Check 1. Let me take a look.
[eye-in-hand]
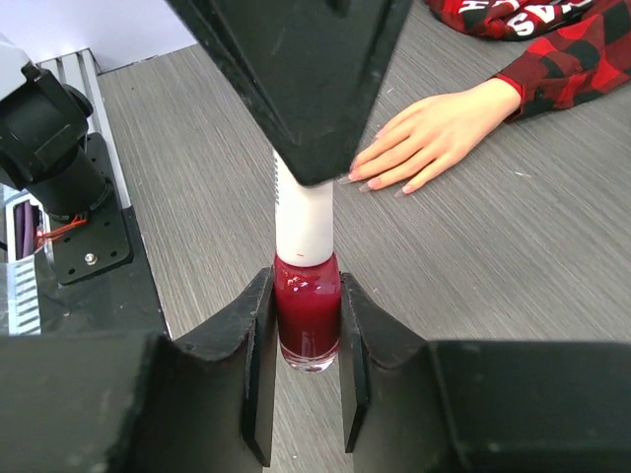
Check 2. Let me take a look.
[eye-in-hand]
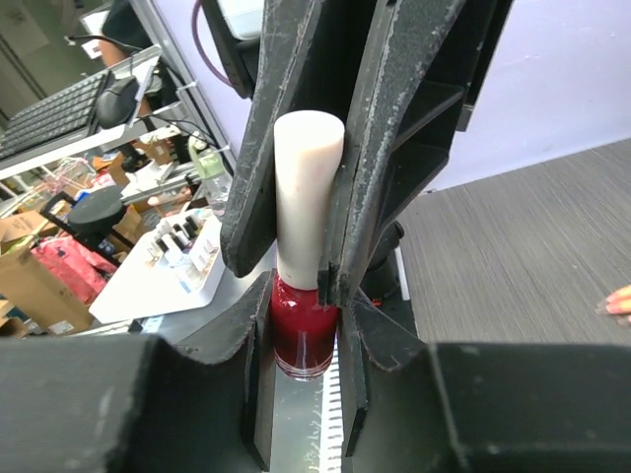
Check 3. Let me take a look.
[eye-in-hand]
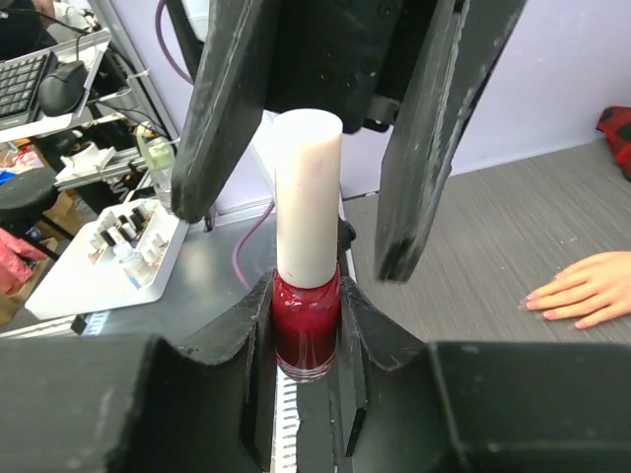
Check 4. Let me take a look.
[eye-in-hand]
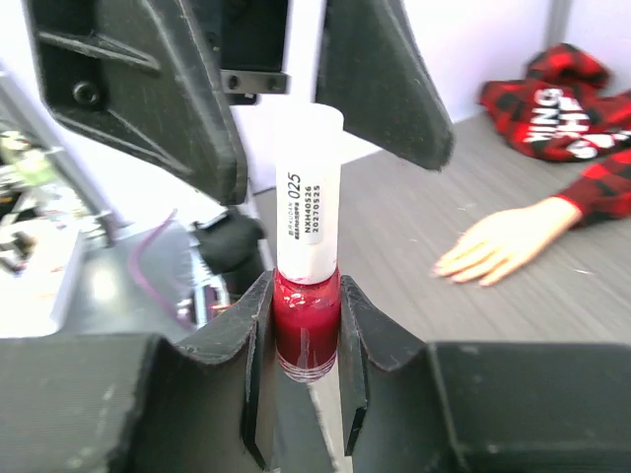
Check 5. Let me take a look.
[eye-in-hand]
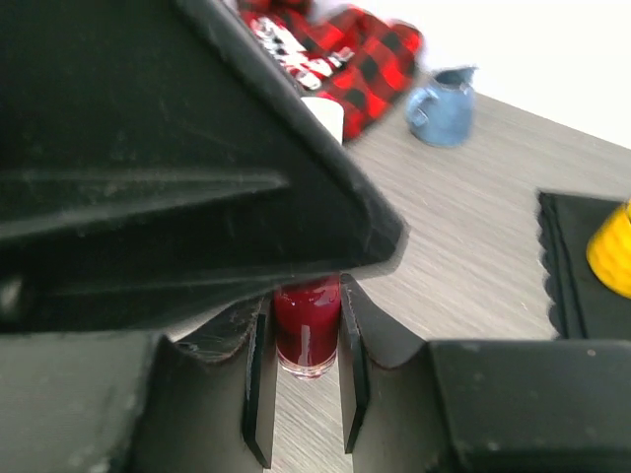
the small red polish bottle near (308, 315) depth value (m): 0.106
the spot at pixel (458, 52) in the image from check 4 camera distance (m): 0.786
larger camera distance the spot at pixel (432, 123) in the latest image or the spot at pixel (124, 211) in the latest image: spot at pixel (432, 123) in the latest image
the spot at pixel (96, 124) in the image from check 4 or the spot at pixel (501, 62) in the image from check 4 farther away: spot at pixel (501, 62) in the image from check 4
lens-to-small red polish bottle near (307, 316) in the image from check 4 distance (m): 0.107
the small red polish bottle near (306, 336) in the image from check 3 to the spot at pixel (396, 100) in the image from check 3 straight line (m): 0.094
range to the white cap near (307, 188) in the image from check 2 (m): 0.081
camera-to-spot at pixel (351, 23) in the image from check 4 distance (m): 0.143
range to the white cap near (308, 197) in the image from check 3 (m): 0.088
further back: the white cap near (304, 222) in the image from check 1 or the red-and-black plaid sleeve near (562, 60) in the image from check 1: red-and-black plaid sleeve
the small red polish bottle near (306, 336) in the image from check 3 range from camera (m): 0.108
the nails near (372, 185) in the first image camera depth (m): 0.389
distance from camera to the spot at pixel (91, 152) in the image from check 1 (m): 0.451
